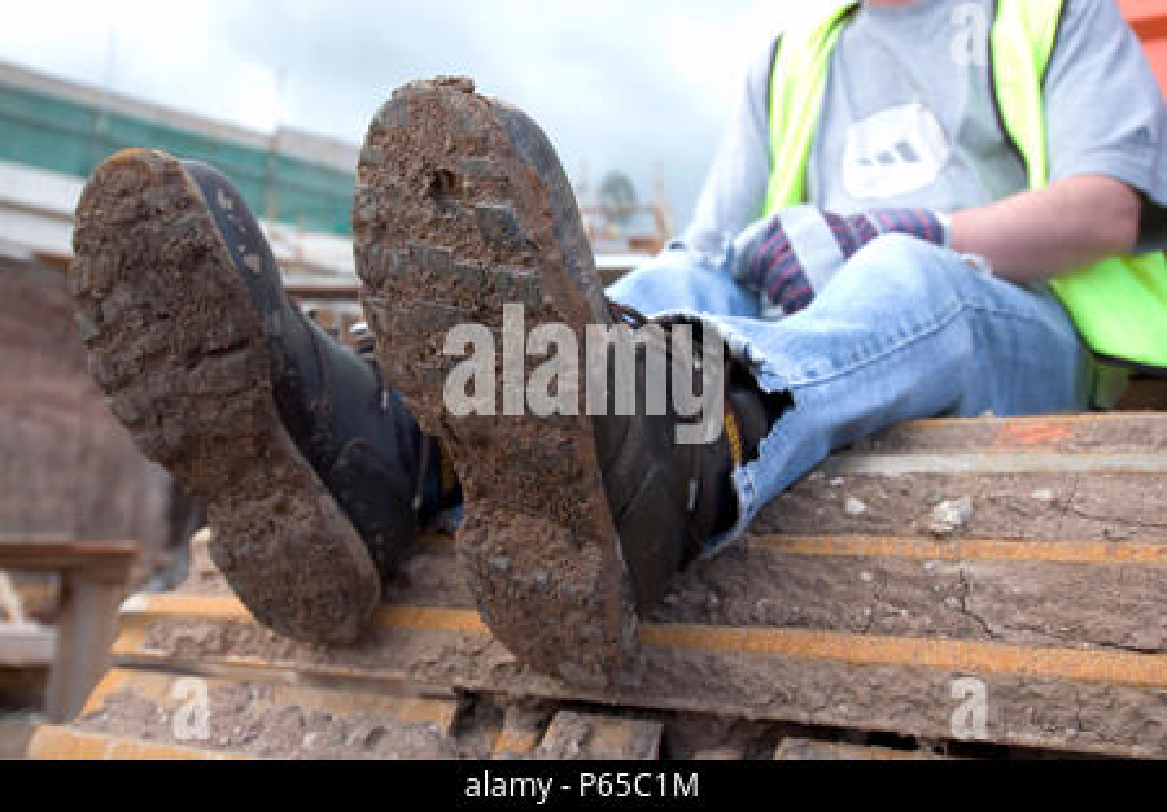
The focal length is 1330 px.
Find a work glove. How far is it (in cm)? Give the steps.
Position in the image: (815, 250)
Edges: (735, 276), (940, 214)
Size in the image = sqrt((940 - 735)^2 + (276 - 214)^2) = 214 px
Physical size: about 18.8 cm
Distance = focal length * physical size / size in the image = 1330 * 18.8 / 214 = 116.8 cm
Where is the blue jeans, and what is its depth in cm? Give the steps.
Position in the image: (877, 348)
Edges: (613, 297), (1085, 354)
Size in the image = sqrt((1085 - 613)^2 + (354 - 297)^2) = 475 px
Physical size: about 37.5 cm
Distance = focal length * physical size / size in the image = 1330 * 37.5 / 475 = 105.0 cm
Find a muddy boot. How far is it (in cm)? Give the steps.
Position in the image: (525, 468)
Edges: (411, 89), (623, 660)
Size in the image = sqrt((623 - 411)^2 + (660 - 89)^2) = 609 px
Physical size: about 35.8 cm
Distance = focal length * physical size / size in the image = 1330 * 35.8 / 609 = 78.2 cm
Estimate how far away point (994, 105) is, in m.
1.28
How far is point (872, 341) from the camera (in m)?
1.00
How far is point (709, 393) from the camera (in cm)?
88.2
